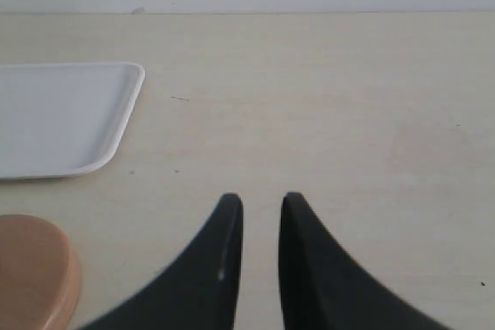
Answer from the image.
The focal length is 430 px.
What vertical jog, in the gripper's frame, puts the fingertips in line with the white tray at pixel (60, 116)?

Down: 93 millimeters

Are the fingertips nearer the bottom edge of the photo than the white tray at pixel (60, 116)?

Yes

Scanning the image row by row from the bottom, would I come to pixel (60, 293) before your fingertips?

Yes

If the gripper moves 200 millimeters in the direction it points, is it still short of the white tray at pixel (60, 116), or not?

Yes

